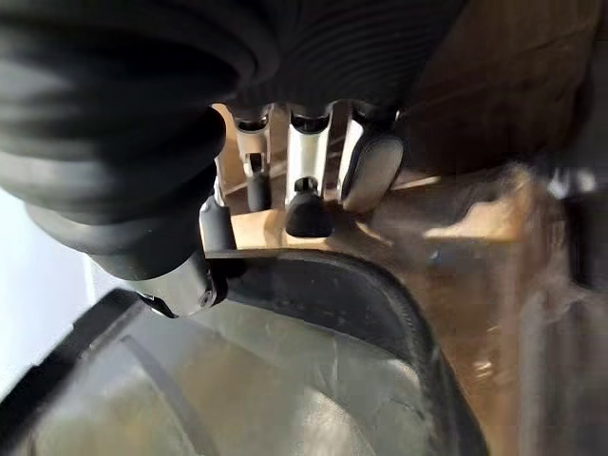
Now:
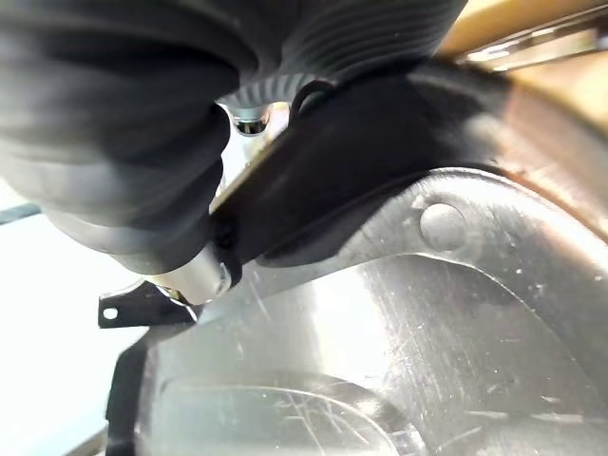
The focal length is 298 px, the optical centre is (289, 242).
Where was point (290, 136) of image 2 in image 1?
moved
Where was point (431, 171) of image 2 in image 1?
moved
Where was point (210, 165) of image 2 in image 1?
on the gripper
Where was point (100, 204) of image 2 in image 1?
on the gripper
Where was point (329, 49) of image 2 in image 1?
on the gripper
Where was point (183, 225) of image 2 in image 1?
on the gripper
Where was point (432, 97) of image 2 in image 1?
moved
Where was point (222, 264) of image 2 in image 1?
on the gripper
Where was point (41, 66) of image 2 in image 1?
on the gripper
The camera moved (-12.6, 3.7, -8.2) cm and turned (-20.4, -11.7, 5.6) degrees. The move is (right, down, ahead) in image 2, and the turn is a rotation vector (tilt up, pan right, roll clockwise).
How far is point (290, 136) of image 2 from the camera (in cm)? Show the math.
In image 1: it moved, so can't triangulate
Estimated depth ≈ 10.6 cm
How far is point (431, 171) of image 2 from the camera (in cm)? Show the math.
In image 1: it moved, so can't triangulate
Estimated depth ≈ 9.5 cm
